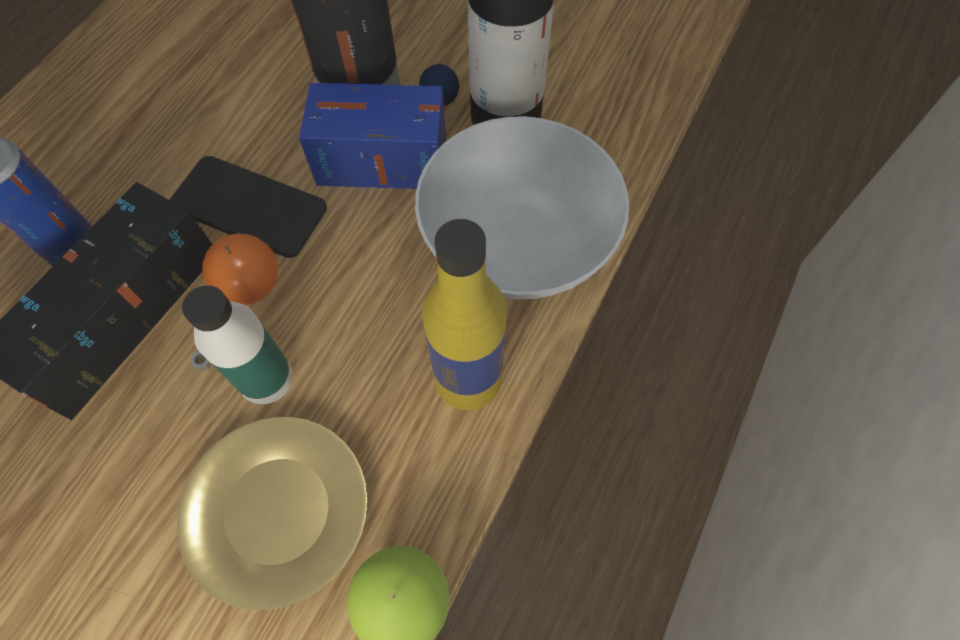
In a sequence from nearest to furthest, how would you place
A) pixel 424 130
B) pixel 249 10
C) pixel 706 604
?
pixel 424 130 → pixel 249 10 → pixel 706 604

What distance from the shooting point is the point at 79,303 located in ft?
1.834

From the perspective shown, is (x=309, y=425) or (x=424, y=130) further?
(x=424, y=130)

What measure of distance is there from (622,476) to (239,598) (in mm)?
843

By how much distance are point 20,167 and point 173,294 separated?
155mm

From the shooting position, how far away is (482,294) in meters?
0.440

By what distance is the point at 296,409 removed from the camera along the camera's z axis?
1.955 feet

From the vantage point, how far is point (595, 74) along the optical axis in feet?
2.486

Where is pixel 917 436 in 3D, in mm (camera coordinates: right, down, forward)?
(379, 101, 592)

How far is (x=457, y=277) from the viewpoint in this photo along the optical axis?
1.343ft

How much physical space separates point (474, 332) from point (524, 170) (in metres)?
0.273

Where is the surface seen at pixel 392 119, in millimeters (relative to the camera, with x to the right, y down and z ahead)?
(-82, -187, 637)

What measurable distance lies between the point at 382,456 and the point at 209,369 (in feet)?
0.585

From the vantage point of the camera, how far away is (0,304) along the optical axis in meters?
0.641

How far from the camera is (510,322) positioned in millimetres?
630

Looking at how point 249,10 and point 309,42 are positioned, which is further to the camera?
point 249,10

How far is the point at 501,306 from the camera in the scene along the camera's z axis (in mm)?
471
